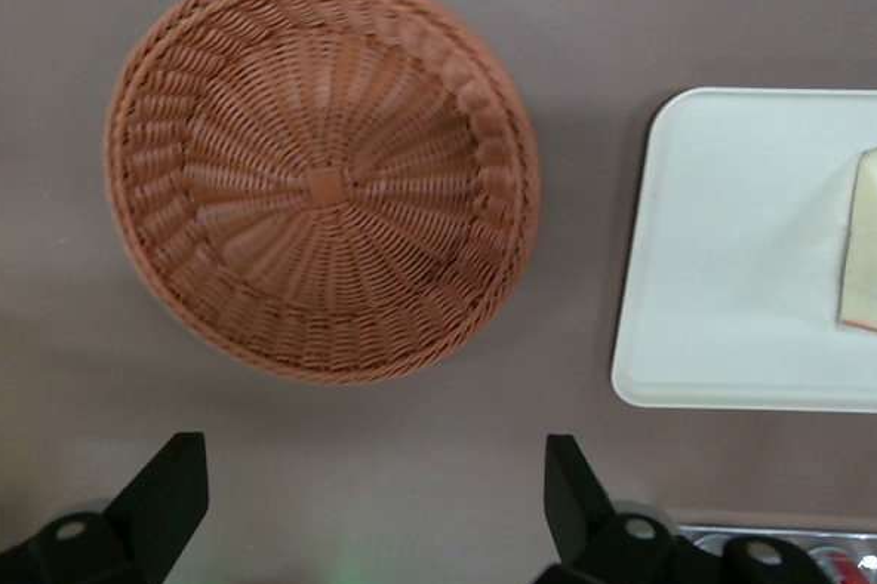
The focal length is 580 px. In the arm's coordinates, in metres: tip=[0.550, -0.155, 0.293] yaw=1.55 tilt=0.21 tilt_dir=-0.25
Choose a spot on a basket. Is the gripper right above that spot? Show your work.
Basket: pixel (322, 156)
Spot straight below the gripper: (422, 192)
Offset right in the picture ≈ -0.072 m
Offset up in the picture ≈ 0.027 m
Picture right, in the arm's axes = (cos(yaw), sin(yaw)) = (cos(1.55), sin(1.55)) = (0.021, 1.000)
Picture up, in the arm's axes = (-sin(yaw), cos(yaw)) = (-1.000, 0.021)
Move = offset right * picture right + offset up * picture up = -0.072 * (0.021, 1.000) + 0.027 * (-1.000, 0.021) = (-0.029, -0.071) m
New position = tip + move = (0.550, -0.155) + (-0.029, -0.071) = (0.521, -0.226) m
Distance to move = sqrt((-0.029)^2 + (-0.071)^2) = 0.077 m
Lined up (within 0.02 m)? 0.077 >= 0.02, so no
